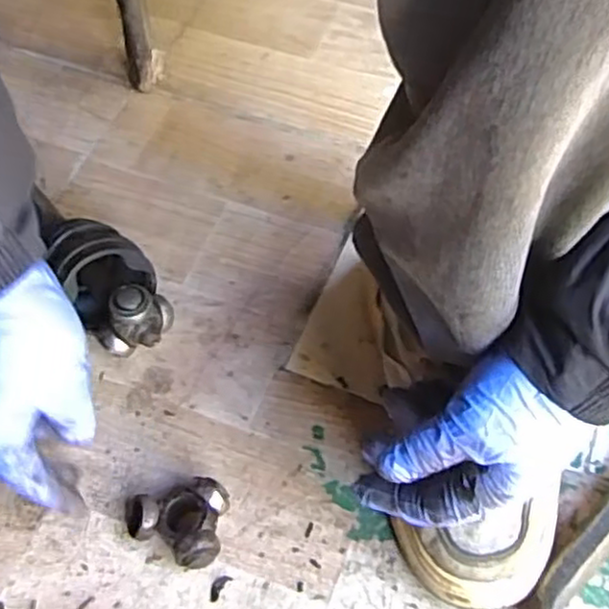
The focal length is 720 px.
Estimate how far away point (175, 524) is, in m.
0.472
